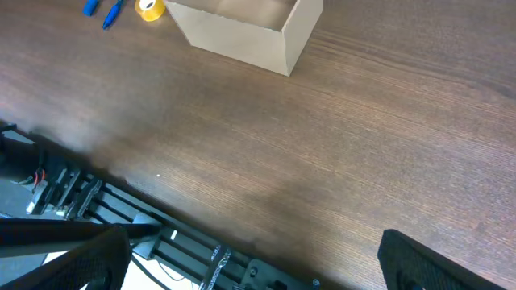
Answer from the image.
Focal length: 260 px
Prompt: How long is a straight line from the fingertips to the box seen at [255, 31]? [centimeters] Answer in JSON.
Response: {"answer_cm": 30.3}

